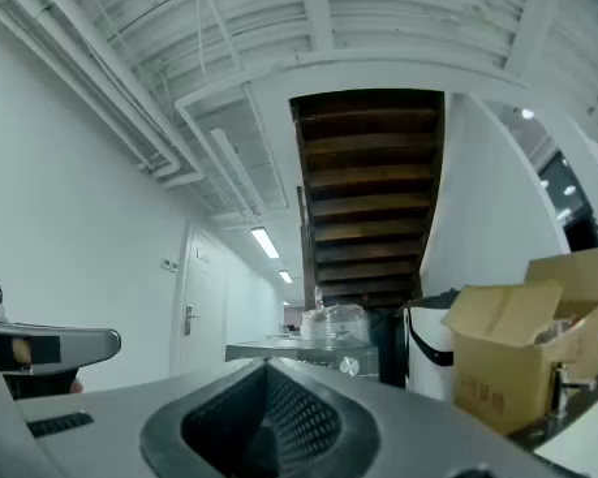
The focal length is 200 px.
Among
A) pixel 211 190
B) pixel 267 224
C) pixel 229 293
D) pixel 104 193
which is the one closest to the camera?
pixel 104 193

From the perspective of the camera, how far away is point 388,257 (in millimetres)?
2100

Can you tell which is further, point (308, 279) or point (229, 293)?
point (229, 293)

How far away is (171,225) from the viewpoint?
1730mm

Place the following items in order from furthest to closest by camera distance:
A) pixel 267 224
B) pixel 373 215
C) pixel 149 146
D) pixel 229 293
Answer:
1. pixel 267 224
2. pixel 229 293
3. pixel 373 215
4. pixel 149 146

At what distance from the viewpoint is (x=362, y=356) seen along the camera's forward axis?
23.13 inches

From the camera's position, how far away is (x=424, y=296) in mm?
2199

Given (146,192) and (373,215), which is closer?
(146,192)

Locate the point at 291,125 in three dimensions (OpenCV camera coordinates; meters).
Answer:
(-0.039, -0.895, 1.478)

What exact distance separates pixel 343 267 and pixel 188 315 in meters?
1.826

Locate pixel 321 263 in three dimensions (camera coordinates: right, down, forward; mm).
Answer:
(253, 276, 2221)

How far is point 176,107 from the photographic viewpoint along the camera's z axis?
42.09 inches

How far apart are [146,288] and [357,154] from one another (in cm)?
209.3

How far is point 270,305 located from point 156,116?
177.43 inches

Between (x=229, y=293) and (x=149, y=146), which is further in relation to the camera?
(x=229, y=293)

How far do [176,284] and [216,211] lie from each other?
1.164 meters

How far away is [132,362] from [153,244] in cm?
102.0

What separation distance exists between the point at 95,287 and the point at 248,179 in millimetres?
1599

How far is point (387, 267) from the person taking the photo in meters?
2.259

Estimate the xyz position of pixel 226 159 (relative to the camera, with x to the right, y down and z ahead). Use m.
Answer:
(-0.677, -0.783, 1.770)

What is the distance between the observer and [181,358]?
149.4cm

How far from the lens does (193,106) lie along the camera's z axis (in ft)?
3.915

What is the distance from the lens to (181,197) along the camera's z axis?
1.948 metres
